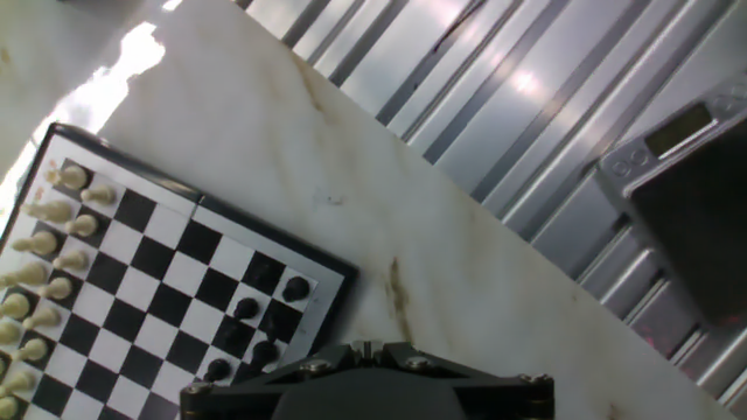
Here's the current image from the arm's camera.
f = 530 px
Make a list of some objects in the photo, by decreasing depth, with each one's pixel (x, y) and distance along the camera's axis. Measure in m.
1. white chess piece: [21, 380], 0.344 m
2. white chess piece: [47, 316], 0.343 m
3. white chess piece: [77, 259], 0.341 m
4. white chess piece: [35, 349], 0.341 m
5. white chess piece: [9, 334], 0.341 m
6. white chess piece: [34, 273], 0.340 m
7. white chess piece: [60, 288], 0.339 m
8. black and white chessboard: [174, 280], 0.339 m
9. white chess piece: [75, 177], 0.338 m
10. white chess piece: [57, 211], 0.338 m
11. white chess piece: [16, 305], 0.338 m
12. white chess piece: [104, 195], 0.337 m
13. white chess piece: [43, 243], 0.337 m
14. white chess piece: [84, 225], 0.337 m
15. black chess piece: [217, 370], 0.333 m
16. black chess piece: [264, 352], 0.333 m
17. black chess piece: [248, 308], 0.331 m
18. black chess piece: [297, 288], 0.329 m
19. gray digital scale: [682, 183], 0.325 m

